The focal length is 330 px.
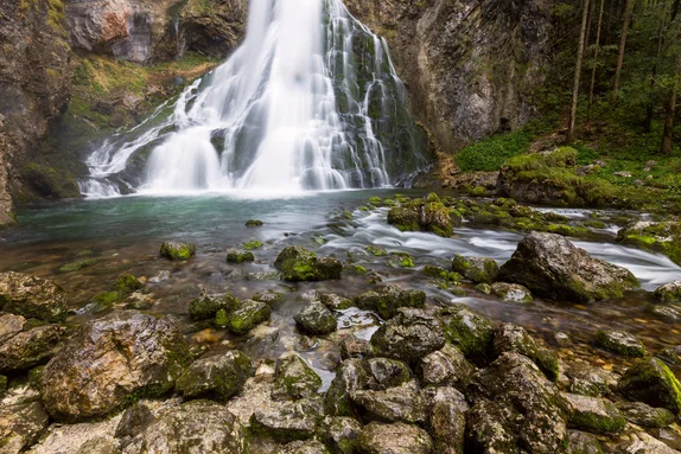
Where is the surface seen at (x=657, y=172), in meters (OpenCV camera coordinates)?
(13.84, -2.38, 14.21)

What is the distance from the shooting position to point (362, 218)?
458 inches

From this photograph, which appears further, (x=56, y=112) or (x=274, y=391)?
(x=56, y=112)

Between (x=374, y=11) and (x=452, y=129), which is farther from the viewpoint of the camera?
(x=374, y=11)

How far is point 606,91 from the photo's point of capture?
21.5 metres

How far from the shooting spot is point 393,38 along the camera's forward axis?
2910 cm

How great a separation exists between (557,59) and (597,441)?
2989 centimetres

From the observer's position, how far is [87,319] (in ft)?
14.2

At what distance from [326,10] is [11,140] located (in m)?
26.6

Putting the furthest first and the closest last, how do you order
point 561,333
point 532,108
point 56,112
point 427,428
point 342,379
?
point 532,108
point 56,112
point 561,333
point 342,379
point 427,428

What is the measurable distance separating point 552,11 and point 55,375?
1324 inches

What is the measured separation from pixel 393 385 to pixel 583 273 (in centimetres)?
427

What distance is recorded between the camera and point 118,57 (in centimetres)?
2746

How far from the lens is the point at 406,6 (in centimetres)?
2901

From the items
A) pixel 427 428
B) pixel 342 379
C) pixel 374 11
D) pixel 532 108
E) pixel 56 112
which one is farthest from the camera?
pixel 374 11

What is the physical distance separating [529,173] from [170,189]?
19.3 m

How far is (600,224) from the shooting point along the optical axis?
32.9 ft

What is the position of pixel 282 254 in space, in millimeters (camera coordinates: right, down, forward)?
(-1148, 546, 6513)

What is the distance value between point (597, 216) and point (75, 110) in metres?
29.5

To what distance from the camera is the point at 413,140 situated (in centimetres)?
2453

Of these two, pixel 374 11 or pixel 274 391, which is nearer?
pixel 274 391

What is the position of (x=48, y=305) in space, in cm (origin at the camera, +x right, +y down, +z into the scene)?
(-376, 101, 419)

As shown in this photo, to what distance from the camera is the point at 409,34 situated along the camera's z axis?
28439mm
